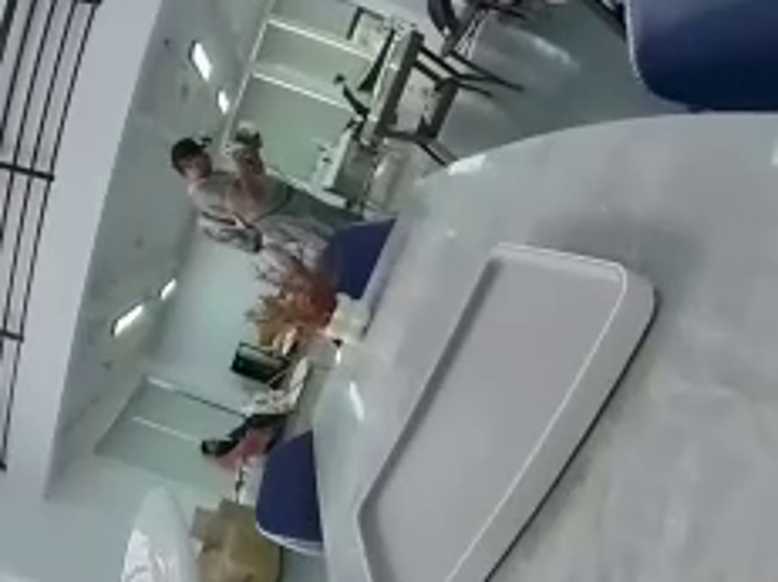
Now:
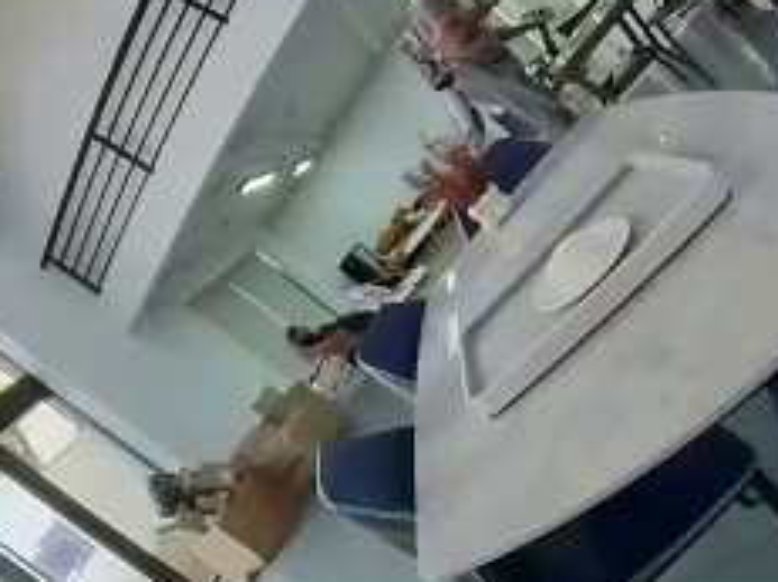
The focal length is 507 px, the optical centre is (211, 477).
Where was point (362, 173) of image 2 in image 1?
[224, 275]
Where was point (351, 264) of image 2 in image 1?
[241, 363]
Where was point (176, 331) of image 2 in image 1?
[92, 482]
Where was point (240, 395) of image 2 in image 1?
[173, 525]
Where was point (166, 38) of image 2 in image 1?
[2, 208]
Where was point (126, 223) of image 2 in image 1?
[12, 395]
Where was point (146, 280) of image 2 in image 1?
[47, 444]
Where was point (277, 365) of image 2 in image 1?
[200, 483]
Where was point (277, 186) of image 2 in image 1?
[149, 315]
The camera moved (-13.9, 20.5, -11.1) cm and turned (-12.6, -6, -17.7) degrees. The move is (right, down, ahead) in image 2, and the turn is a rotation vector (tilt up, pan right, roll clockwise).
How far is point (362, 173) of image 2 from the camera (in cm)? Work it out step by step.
Same point in image 1: (224, 275)
Lens distortion: too large to triangulate
Estimated depth ≈ 580.8 cm
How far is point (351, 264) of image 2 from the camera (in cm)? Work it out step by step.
Same point in image 1: (241, 363)
Lens distortion: too large to triangulate
Estimated depth ≈ 665.1 cm
